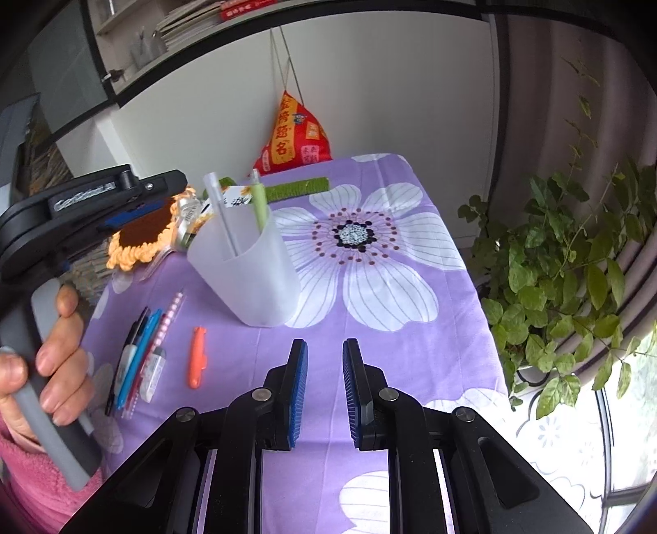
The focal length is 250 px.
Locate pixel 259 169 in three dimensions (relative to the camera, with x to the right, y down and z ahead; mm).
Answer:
(-148, -246, 511)

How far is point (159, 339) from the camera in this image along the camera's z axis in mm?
243

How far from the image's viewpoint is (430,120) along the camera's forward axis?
0.520m

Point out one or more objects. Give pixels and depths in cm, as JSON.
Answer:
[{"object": "green pen", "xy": [260, 201], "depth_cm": 18.1}, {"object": "white eraser", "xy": [153, 372], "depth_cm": 21.3}, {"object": "white pen", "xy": [224, 218], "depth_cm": 19.5}, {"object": "purple flowered tablecloth", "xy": [411, 329], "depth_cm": 20.2}]

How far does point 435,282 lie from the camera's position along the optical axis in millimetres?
226

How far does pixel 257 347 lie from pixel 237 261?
9.5 cm

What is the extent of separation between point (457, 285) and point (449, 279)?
1.1cm

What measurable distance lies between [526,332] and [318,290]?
41.9cm

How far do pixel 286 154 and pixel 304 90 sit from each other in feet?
0.635

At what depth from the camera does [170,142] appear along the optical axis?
1.723ft

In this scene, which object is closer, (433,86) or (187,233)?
(187,233)

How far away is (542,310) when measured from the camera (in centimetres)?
34.1

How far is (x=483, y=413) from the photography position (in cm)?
14.2

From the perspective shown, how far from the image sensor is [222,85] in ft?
1.420

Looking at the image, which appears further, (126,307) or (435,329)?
(126,307)

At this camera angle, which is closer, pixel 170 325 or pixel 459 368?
pixel 459 368

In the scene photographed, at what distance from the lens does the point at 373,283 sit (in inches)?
9.48

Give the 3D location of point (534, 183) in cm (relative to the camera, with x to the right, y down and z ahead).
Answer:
(31.9, -14.9, 26.8)
